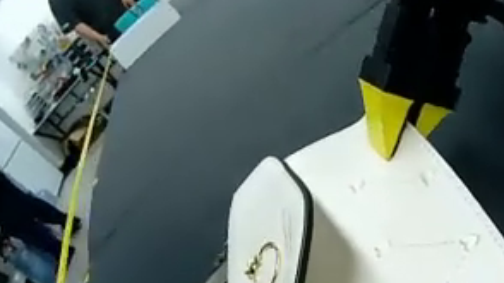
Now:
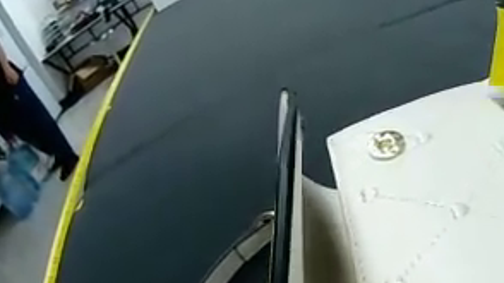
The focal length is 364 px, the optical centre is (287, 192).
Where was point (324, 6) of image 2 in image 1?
[262, 38]
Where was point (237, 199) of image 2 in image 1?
[202, 251]
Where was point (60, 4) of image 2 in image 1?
[37, 75]
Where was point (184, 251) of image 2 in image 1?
out of view
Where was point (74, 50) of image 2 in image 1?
[62, 116]
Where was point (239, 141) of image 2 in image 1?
[199, 197]
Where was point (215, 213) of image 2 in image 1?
[187, 267]
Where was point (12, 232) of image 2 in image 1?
out of view
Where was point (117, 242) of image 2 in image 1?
out of view
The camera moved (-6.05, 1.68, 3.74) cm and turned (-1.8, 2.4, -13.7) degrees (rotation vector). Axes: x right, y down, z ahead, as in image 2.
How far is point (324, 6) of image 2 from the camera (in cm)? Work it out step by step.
In image 1: (262, 38)
Lens distortion: too large to triangulate
Estimated depth ≈ 52.5 cm
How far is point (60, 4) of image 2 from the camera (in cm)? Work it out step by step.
In image 1: (37, 75)
Lens distortion: too large to triangulate
Estimated depth ≈ 432.3 cm
